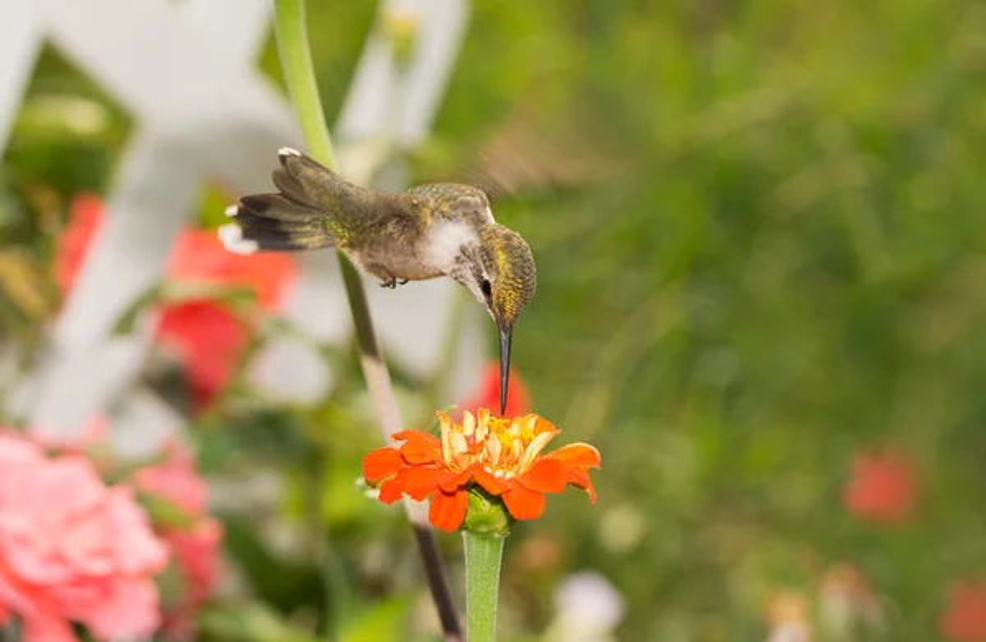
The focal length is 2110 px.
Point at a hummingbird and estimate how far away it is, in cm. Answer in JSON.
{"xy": [393, 237], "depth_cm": 45.9}
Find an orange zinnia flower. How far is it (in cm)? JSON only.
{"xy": [480, 465], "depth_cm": 43.1}
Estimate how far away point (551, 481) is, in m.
0.415
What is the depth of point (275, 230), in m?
0.453
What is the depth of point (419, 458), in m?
0.415
